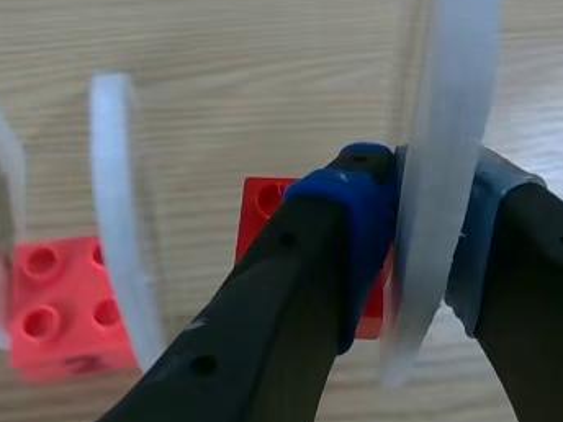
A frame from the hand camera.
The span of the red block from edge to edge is 2.4 cm.
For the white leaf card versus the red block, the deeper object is the red block.
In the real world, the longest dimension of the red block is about 3.4 cm.
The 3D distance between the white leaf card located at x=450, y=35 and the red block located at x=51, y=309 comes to 12.5 cm.
